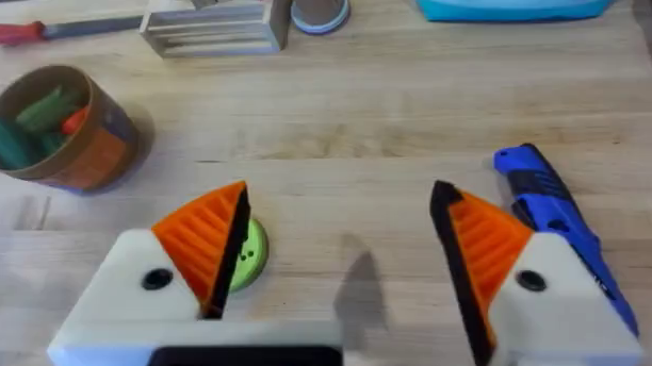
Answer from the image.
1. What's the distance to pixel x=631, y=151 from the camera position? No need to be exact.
0.39 metres.
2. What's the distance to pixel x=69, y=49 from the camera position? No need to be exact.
0.61 metres.
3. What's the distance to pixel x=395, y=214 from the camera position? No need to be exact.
0.42 metres.
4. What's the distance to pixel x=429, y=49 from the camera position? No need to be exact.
0.48 metres.
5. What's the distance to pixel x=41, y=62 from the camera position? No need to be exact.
0.61 metres.
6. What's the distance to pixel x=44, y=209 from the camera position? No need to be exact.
0.51 metres.
